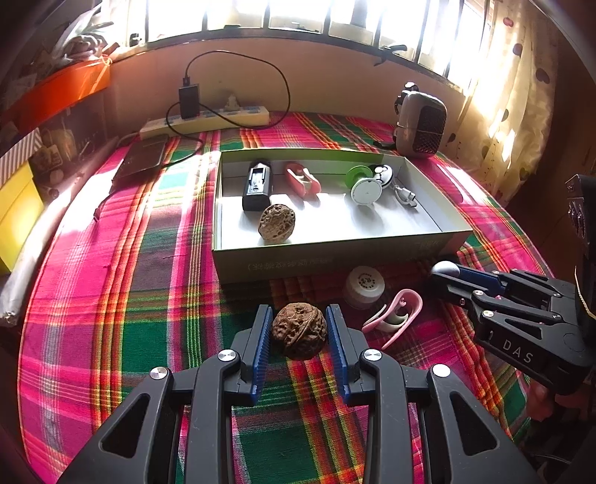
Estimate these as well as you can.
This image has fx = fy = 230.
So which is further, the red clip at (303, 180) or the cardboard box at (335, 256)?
The red clip.
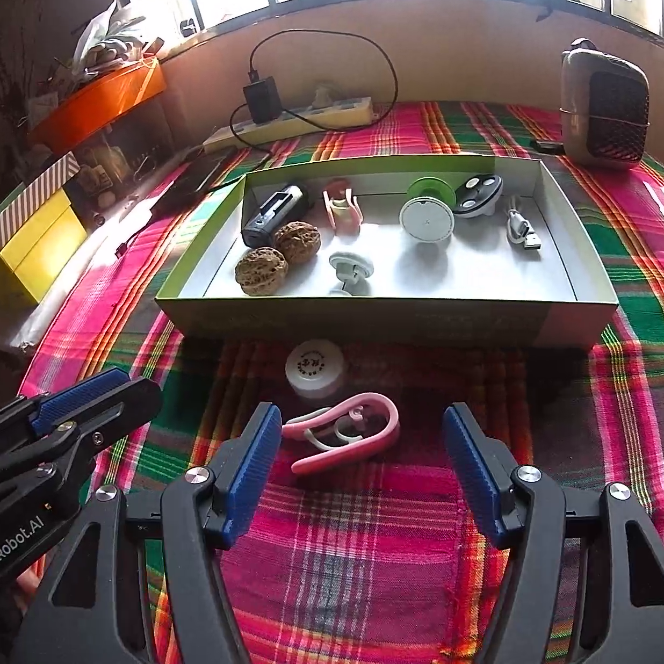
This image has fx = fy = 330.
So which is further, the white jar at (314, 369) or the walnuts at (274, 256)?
The walnuts.
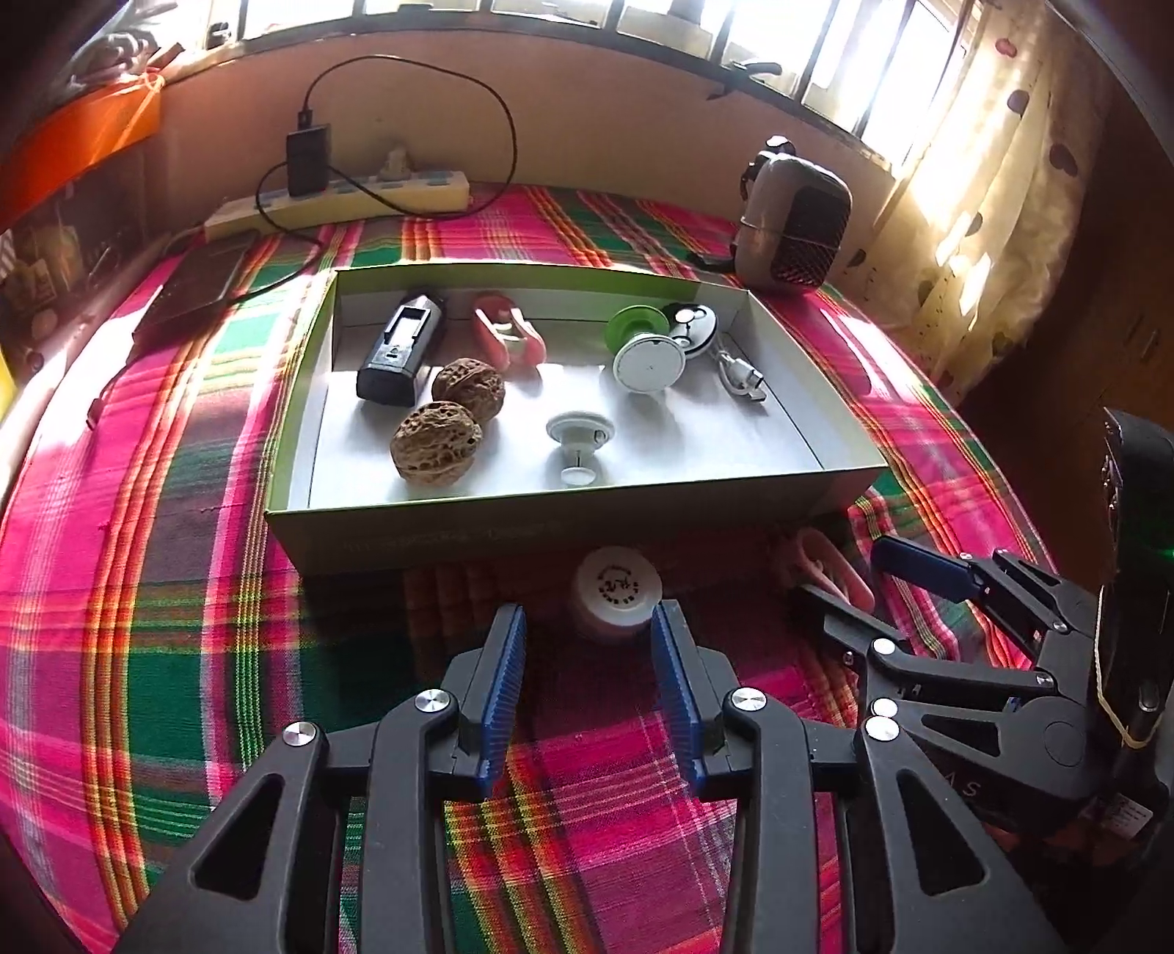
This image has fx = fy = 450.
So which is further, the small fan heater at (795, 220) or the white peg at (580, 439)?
The small fan heater.
